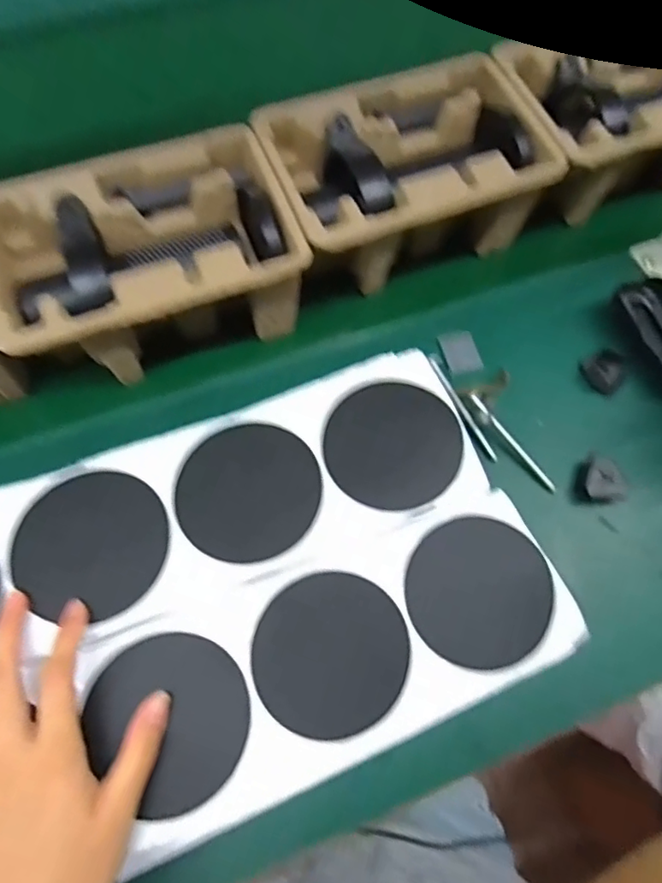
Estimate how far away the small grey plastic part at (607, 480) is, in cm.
46.0
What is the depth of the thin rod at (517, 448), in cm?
47.4
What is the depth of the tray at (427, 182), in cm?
51.5
